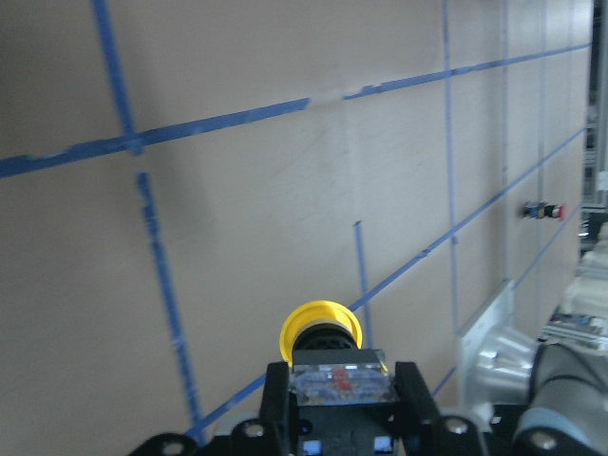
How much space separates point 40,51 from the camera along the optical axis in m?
0.258

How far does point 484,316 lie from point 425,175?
1.207 feet

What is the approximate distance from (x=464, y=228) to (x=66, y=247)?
62.8 cm

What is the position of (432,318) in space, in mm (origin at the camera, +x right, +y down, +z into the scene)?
(197, 139, 688)

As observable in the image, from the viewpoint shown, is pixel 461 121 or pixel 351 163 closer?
pixel 351 163

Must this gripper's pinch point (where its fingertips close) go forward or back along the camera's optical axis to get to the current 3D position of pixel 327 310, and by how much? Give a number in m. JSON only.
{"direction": "forward", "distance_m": 0.049}

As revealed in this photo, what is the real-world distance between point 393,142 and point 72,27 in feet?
1.253

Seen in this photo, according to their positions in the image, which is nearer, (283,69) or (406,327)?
(283,69)

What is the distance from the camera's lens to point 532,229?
3.432 ft

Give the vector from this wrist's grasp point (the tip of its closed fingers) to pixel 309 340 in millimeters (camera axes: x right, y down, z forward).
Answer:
(-11, -9, 33)

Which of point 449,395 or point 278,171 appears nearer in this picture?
point 278,171

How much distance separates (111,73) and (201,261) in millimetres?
151

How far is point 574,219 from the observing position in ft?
4.552

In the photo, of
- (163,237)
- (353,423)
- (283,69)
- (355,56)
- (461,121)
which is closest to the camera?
(353,423)

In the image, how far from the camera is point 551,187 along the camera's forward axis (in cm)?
113.9

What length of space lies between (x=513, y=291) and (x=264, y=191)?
0.783m

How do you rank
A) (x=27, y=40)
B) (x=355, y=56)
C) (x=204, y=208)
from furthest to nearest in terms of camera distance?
(x=355, y=56) → (x=204, y=208) → (x=27, y=40)

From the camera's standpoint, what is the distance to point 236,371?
15.54 inches

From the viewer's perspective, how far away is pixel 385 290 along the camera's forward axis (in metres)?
0.574

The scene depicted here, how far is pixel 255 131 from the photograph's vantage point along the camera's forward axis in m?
0.386

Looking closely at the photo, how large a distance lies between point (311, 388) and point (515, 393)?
0.784 meters

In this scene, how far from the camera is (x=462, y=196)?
72.8 cm

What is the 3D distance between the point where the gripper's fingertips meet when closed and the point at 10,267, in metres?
0.212

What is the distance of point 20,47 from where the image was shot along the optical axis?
0.250m

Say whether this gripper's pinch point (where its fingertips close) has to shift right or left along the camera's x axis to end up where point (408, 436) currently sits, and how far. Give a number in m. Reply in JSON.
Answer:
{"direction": "right", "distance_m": 0.019}

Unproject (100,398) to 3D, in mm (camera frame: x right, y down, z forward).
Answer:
(-143, 117, 304)

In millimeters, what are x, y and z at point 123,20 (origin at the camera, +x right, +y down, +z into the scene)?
(-122, -139, 292)
